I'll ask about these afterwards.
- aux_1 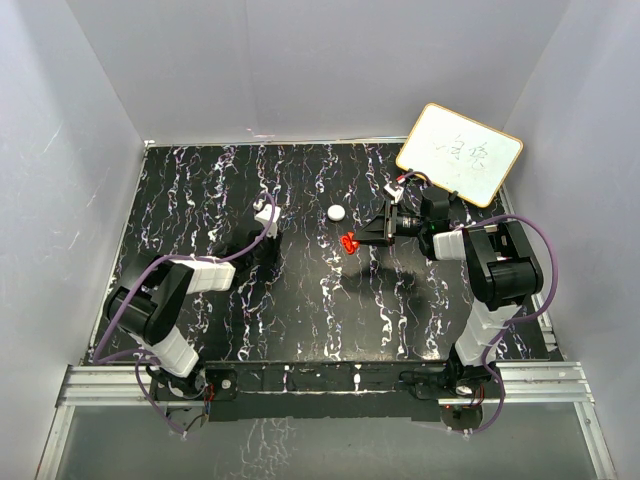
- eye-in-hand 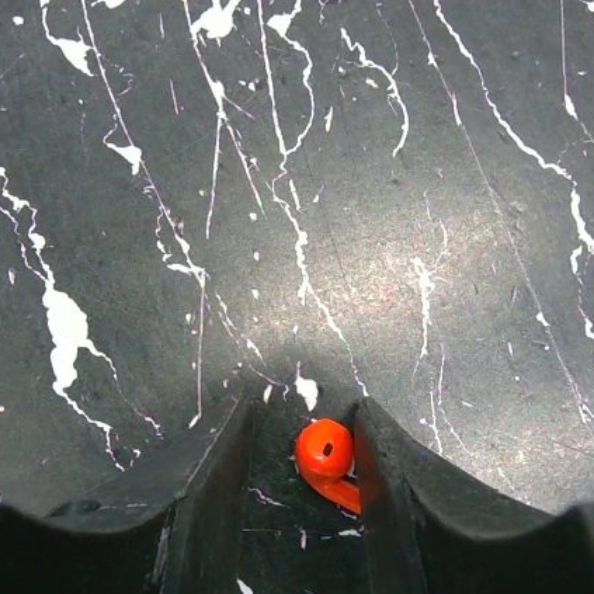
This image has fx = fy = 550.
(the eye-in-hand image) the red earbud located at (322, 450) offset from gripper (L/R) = right 0.5 cm
